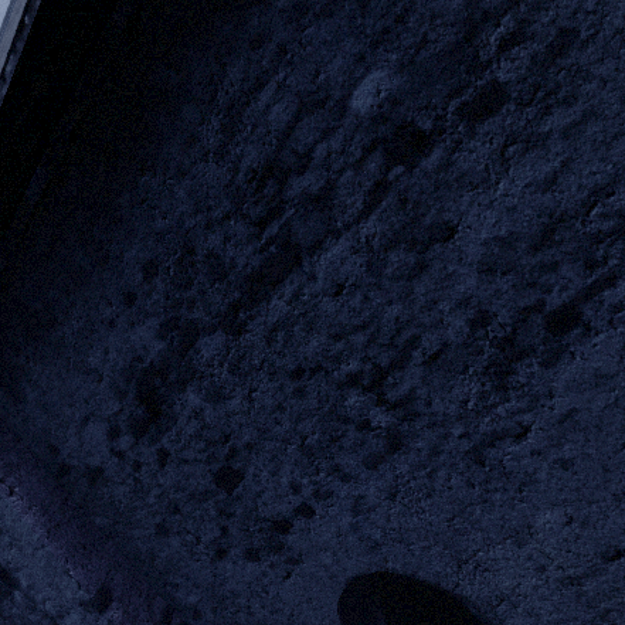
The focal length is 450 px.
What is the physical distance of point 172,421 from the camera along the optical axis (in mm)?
2919

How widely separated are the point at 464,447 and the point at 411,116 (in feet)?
5.27

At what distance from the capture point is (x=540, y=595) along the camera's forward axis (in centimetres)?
256

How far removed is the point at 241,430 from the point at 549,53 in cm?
238

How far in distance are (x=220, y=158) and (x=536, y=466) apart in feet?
7.07

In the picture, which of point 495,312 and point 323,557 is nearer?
point 495,312

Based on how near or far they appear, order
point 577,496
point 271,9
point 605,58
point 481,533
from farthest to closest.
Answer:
point 481,533 > point 577,496 > point 271,9 > point 605,58

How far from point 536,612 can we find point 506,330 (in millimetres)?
1566

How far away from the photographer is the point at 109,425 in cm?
310

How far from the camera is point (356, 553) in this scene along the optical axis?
282 cm

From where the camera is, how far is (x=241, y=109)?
2140mm

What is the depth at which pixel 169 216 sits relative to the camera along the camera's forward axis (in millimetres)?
2437

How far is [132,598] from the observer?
3380mm

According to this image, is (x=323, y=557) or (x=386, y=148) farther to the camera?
(x=323, y=557)

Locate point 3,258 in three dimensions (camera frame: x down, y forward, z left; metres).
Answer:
(-0.37, 2.90, 2.14)

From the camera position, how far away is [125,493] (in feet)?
10.8

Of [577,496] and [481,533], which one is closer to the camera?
[577,496]

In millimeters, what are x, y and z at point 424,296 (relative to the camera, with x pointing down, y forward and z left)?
(-81, 2207, -513)

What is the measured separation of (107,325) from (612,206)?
8.90 ft

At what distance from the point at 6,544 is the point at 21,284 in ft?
6.69

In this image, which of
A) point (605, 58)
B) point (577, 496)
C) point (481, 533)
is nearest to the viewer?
point (605, 58)

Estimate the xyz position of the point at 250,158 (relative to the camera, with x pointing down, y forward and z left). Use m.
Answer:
(-0.78, 2.21, 0.32)

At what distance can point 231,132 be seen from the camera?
2189 millimetres
